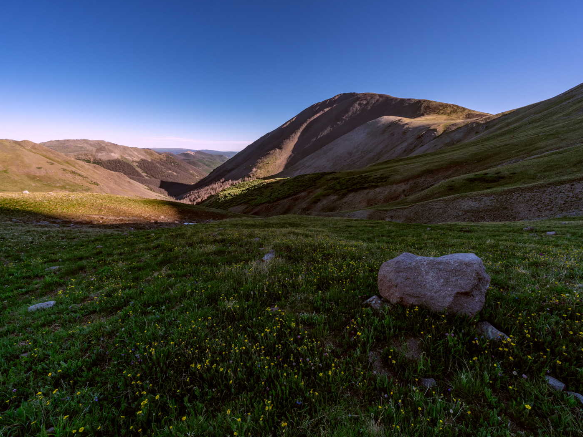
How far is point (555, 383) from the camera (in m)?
3.607
